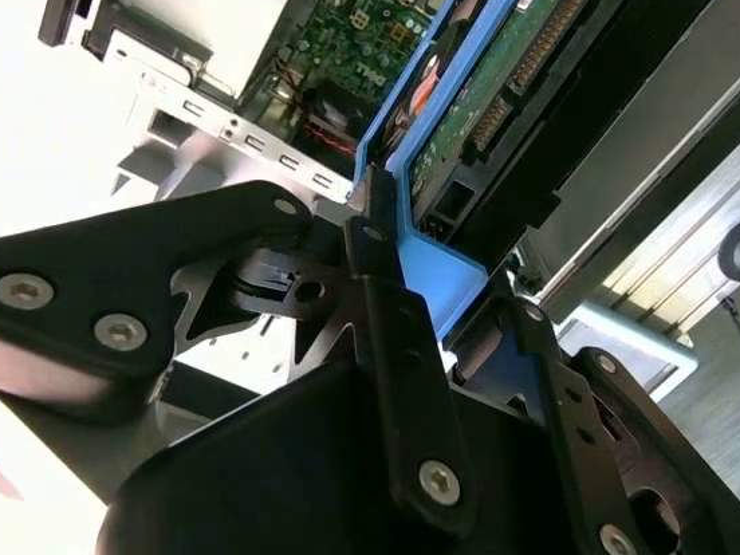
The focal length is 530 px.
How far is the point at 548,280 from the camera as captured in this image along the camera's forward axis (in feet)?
1.18

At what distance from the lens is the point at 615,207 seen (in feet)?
1.08

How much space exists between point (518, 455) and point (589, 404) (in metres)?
0.02

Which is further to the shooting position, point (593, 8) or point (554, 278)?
point (554, 278)

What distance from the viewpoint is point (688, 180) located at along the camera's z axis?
0.31m

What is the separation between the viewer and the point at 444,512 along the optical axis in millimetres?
62

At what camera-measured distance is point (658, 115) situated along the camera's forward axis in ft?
1.13

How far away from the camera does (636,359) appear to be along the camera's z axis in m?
0.58

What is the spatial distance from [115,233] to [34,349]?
2.5 cm

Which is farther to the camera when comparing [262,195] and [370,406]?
[262,195]

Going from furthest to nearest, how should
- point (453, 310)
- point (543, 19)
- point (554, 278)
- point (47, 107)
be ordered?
point (47, 107), point (554, 278), point (453, 310), point (543, 19)

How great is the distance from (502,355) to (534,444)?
0.106ft

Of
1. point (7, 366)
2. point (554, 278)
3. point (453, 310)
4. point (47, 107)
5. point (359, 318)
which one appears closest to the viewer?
point (7, 366)

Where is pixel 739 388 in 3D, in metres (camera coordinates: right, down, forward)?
(1.260, 0.378, 1.763)

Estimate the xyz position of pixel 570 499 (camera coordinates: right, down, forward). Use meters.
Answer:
(0.028, 0.031, 0.074)

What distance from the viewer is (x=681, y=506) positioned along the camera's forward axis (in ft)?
0.30

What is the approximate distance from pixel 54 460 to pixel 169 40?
0.28m

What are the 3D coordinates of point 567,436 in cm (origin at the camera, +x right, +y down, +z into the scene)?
(3.2, 2.5, 8.4)

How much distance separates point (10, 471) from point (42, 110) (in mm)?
498

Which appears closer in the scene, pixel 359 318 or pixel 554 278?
pixel 359 318

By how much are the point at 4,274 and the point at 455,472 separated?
0.206 feet

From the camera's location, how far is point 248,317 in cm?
10.7

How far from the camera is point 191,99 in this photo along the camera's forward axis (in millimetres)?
291
